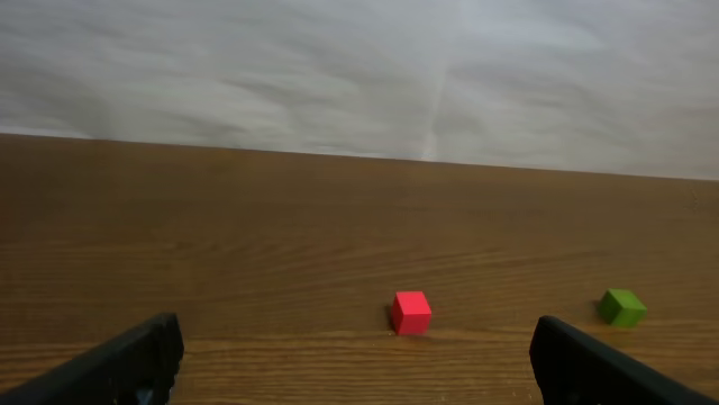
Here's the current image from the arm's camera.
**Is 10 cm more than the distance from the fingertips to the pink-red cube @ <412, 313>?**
no

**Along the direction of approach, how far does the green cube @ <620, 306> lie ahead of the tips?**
21 cm

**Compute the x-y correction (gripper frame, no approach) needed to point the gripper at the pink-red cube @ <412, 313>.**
right by 5 cm, then down by 15 cm

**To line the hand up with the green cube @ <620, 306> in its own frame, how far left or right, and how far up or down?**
right by 26 cm, then down by 18 cm

